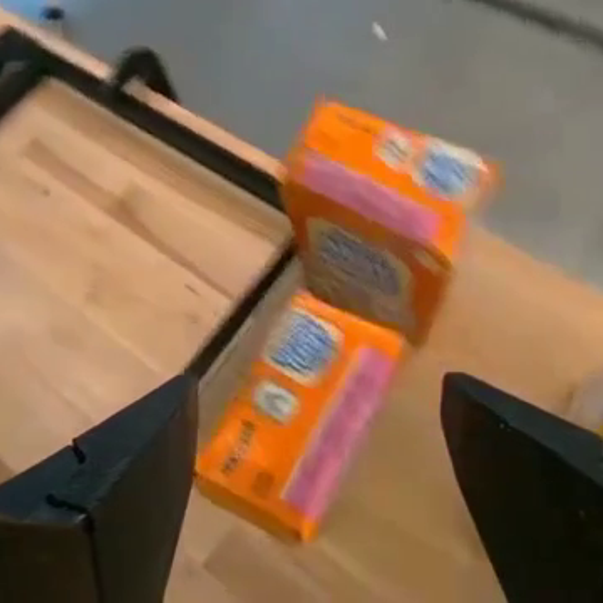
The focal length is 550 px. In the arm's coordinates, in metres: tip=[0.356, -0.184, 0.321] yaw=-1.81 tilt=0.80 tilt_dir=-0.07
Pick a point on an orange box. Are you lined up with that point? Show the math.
Orange box: at (304, 407)
Spot straight below the gripper: (345, 445)
Offset right in the image ≈ -0.012 m
Offset up in the image ≈ 0.010 m
Image right, in the arm's axes = (cos(yaw), sin(yaw)) = (cos(-1.81), sin(-1.81)) = (-0.237, -0.972)
Image up, in the arm's axes = (-sin(yaw), cos(yaw)) = (0.972, -0.237)
Move = offset right × image right + offset up × image up = -0.012 × (-0.237, -0.972) + 0.010 × (0.972, -0.237) = (0.013, 0.009) m
Goal = tip + move = (0.356, -0.184) + (0.013, 0.009) = (0.369, -0.175) m
Distance to move = √(0.013² + 0.009²) = 0.016 m
Lined up (within 0.02 m)? 0.016 < 0.02, so yes
